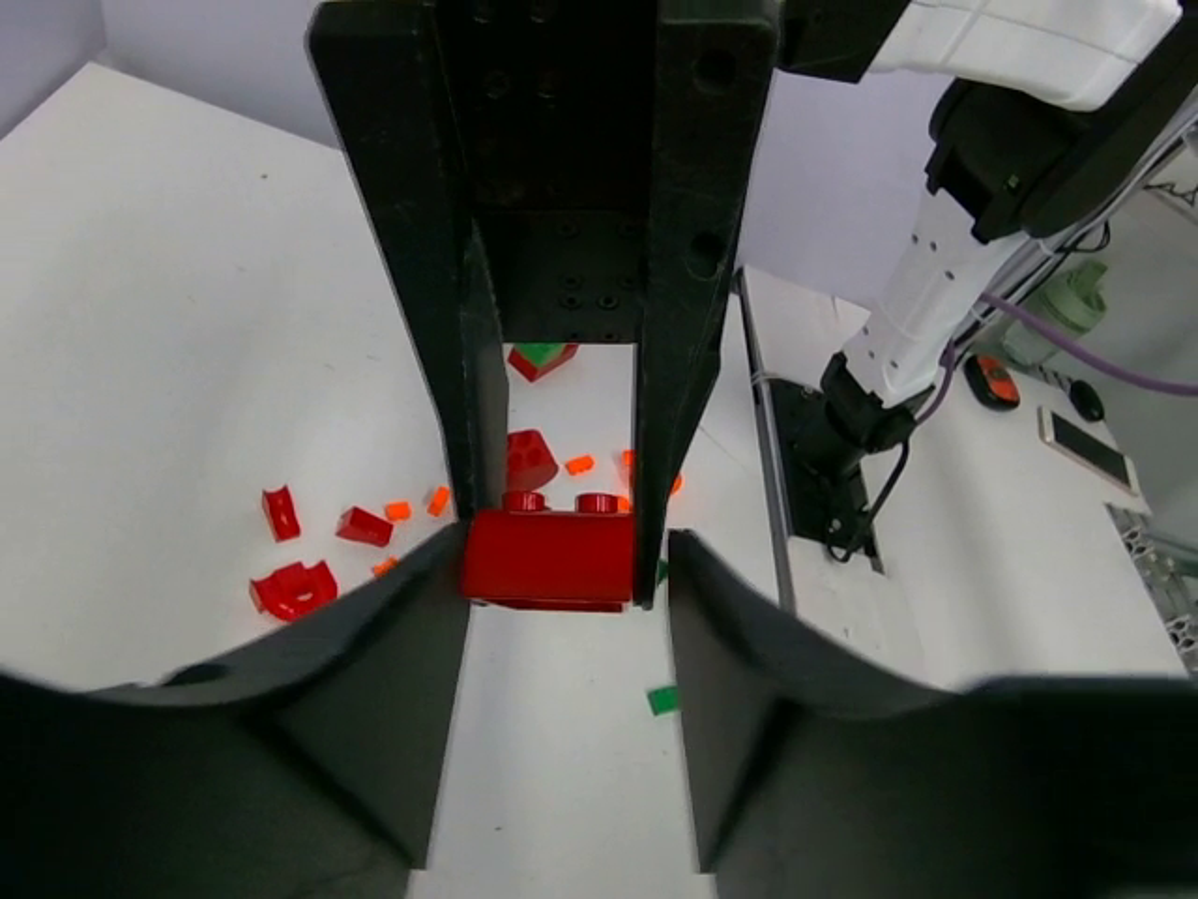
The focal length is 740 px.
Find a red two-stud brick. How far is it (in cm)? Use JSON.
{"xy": [360, 525], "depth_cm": 49.4}
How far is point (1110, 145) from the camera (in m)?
0.370
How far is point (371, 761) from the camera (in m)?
0.086
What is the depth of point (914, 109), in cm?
74.6
